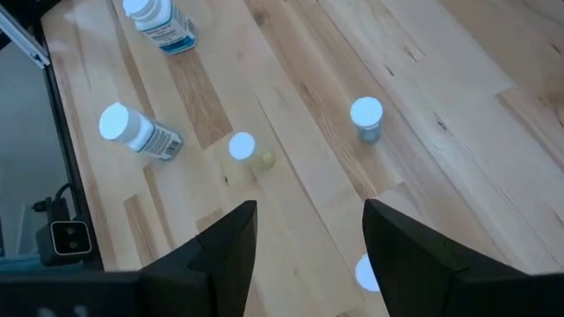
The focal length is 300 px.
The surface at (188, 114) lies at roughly 38.8 centimeters from the camera.
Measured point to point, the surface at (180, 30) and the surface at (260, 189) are 22.8 centimeters apart.
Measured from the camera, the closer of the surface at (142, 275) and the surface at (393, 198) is the surface at (142, 275).
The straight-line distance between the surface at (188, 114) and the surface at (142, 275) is 37.4 centimeters.
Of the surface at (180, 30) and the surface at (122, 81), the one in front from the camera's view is the surface at (180, 30).
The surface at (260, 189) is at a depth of 33.4 centimeters.
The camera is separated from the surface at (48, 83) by 49.5 centimeters.
